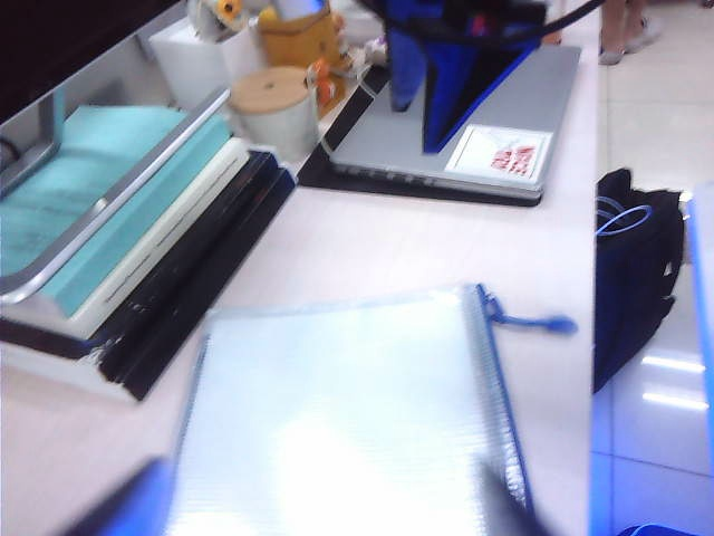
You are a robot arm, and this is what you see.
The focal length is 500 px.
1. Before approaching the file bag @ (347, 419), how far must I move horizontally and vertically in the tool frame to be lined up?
Shift 0.6 centimeters left and 18.5 centimeters down.
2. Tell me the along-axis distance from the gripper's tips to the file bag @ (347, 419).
That'd be 19.6 centimeters.
